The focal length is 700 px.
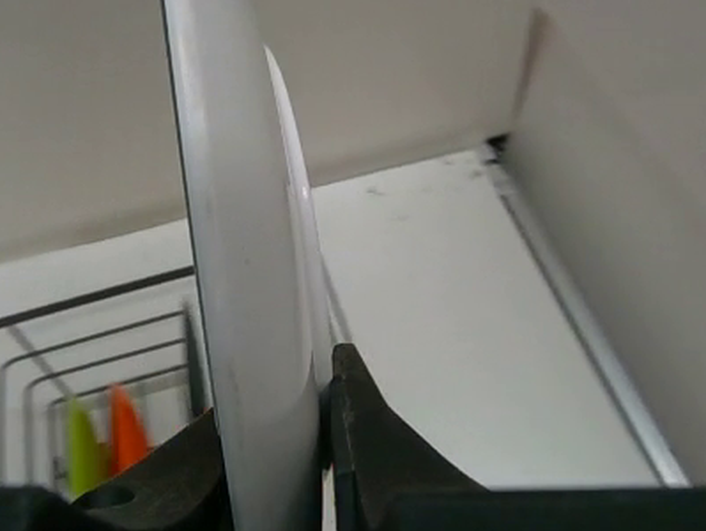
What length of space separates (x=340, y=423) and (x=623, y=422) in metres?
0.481

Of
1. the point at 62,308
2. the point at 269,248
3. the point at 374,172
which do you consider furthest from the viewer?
the point at 374,172

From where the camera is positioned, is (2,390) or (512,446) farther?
(2,390)

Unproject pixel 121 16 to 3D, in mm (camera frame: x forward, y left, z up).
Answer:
(502, 168, 180)

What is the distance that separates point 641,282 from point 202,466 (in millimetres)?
527

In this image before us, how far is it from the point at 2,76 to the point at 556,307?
1.538ft

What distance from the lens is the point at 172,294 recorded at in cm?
61.1

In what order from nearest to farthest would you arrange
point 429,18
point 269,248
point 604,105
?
1. point 269,248
2. point 604,105
3. point 429,18

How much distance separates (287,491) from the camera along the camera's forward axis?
3.62 inches

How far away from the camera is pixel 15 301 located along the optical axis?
61.5cm

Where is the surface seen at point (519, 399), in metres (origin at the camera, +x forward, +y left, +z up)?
(0.537, -0.127, -0.102)

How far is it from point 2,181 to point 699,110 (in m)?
0.532

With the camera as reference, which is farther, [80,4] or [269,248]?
[80,4]

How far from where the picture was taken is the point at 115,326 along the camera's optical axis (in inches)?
23.39

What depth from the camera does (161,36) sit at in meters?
0.521

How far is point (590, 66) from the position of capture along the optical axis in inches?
21.55

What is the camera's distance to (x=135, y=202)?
64.4 centimetres

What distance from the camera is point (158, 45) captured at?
52.8 centimetres

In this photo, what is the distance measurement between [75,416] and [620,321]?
1.386ft

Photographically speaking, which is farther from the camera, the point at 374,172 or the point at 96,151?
the point at 374,172

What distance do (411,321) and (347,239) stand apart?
10.2 cm

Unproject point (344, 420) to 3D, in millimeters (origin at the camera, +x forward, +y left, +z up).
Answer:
(100, 1, -22)

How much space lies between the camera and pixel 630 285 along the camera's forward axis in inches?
22.28
